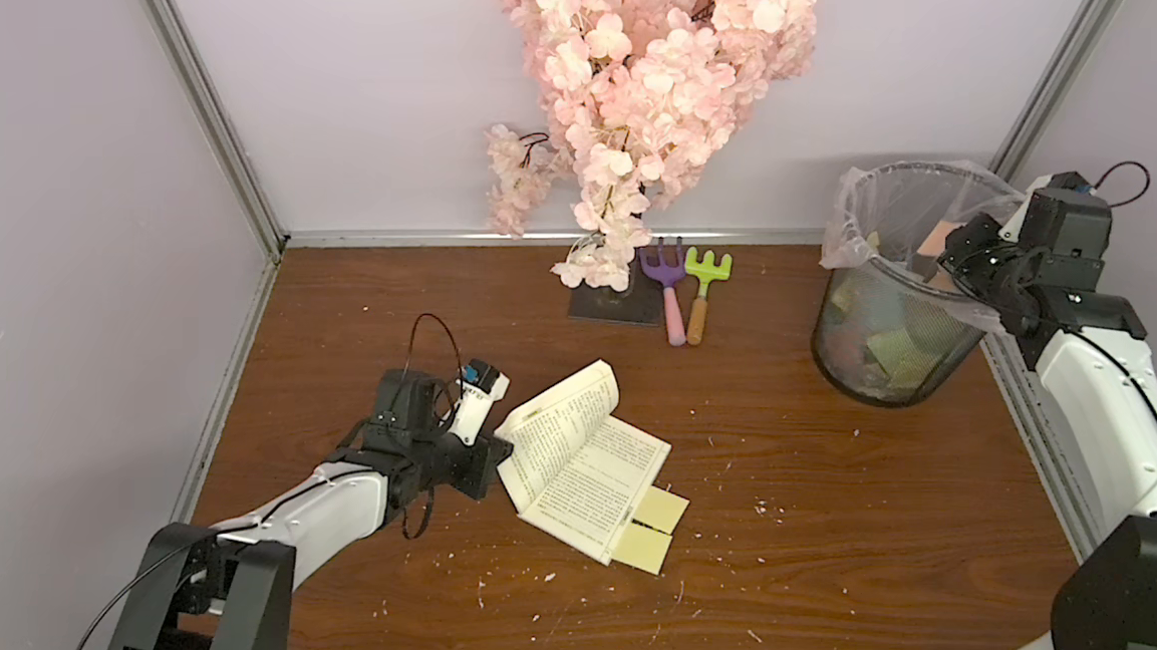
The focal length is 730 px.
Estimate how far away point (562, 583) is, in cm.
87.2
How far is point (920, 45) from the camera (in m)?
1.001
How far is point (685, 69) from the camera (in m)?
0.616
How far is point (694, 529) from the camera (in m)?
0.910
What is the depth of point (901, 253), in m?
1.036
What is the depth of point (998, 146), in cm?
111.5
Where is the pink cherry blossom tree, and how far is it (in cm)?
(630, 52), 67.4 cm
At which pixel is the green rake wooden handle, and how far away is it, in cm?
(705, 269), 119.6 cm
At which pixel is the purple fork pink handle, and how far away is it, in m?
(664, 272), 1.184 m
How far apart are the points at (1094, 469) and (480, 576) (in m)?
0.639
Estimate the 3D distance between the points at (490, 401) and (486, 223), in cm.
35.0
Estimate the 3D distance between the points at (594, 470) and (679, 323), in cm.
27.2
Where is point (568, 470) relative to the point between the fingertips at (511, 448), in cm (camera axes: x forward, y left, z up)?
3.5, -7.2, -3.6
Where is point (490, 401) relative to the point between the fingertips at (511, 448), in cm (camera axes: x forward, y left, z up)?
-7.8, 1.7, 7.0
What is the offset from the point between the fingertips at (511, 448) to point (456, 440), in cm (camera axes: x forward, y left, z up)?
-9.9, 5.3, 2.9
